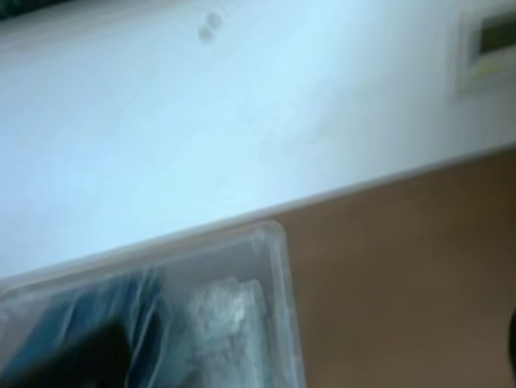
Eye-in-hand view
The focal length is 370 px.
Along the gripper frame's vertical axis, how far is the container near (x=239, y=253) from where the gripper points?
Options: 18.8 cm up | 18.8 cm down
18.8 cm down
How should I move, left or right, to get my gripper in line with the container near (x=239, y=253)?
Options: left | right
left
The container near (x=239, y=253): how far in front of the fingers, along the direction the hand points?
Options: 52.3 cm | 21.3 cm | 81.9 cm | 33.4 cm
33.4 cm
